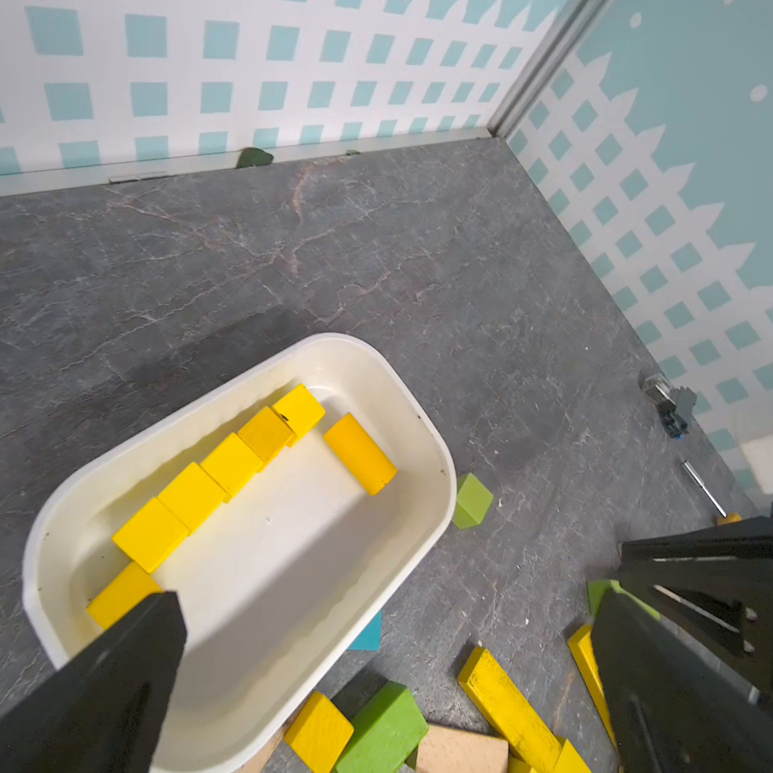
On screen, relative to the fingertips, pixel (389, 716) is lower.
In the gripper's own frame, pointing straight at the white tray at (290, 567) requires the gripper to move down.
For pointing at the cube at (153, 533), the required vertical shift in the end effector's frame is down.
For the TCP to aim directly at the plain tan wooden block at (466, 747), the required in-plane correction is 5.7 cm right and 26.5 cm down.
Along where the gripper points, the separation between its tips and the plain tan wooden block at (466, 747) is 9.6 cm.
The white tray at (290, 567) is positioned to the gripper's left.
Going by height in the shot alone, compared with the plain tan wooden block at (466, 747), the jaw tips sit higher.
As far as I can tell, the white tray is 30.9 cm from the camera.
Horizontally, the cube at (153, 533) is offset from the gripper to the left.
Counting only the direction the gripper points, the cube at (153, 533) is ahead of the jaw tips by 12.8 cm.
